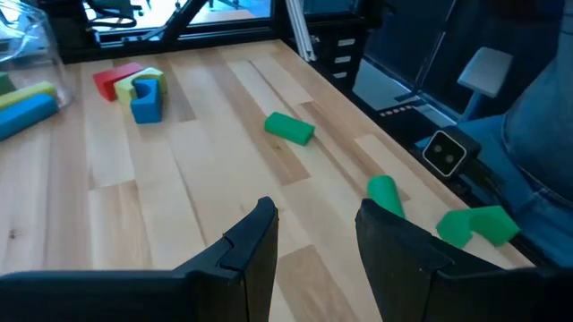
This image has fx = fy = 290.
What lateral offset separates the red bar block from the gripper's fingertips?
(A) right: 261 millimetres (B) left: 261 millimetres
(B)
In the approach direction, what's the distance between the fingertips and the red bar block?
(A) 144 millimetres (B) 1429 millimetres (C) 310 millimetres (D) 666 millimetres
(C)
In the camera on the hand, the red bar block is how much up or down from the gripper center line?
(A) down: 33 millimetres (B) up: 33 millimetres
(B)
